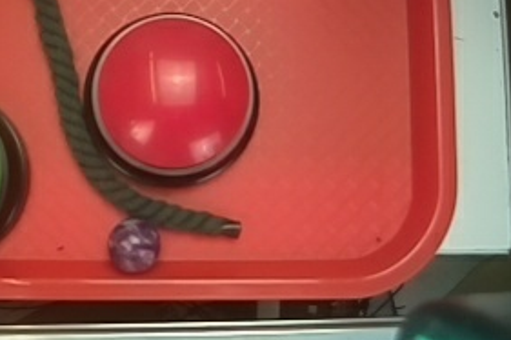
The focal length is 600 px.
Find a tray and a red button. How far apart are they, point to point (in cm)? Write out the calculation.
Tray: pixel (348, 68), depth ≈ 31.0 cm
Red button: pixel (171, 93), depth ≈ 27.7 cm
Offset in the image plane ≈ 9.3 cm
Depth offset = 31.0 - 27.7 = 3.3 cm
Total distance = √(offset in the image plane² + depth offset²) = √(9.3² + 3.3²) = 9.9 cm
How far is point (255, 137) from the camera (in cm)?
30.5
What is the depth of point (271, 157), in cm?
30.5
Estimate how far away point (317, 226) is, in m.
0.303
